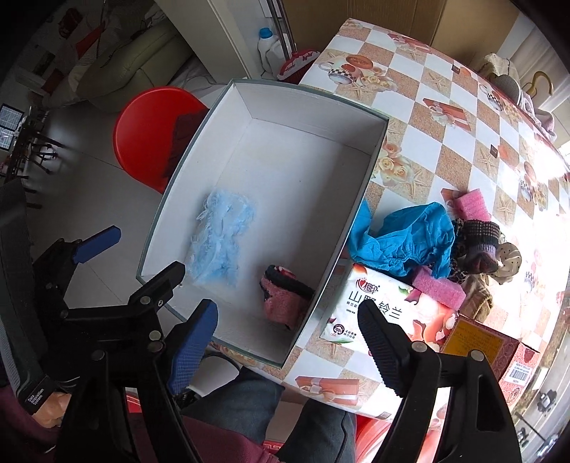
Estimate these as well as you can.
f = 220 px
Do you think the tissue pack @ (385, 303) or the checkered table @ (427, 89) is closer to the camera? Tell me briefly.
Looks like the tissue pack.
How far away does pixel (153, 218) sit from the point where this was shot? Tell me briefly.
Roughly 98.0 cm from the viewpoint.
In this image, which is closer: the dark cuff @ (291, 283) or pixel (266, 244)? Tell me briefly.
The dark cuff @ (291, 283) is in front.
How far is pixel (339, 155) from me, looking through this camera? Tell me briefly.
Approximately 29.0 cm.
What's the depth to pixel (115, 287)? Tell me briefly.
It's roughly 103.6 cm from the lens.
Roughly how far is the dark cuff @ (291, 283) from the tissue pack @ (385, 303) in the actual scene? Tell me briefly.
Estimated: 11.0 cm.
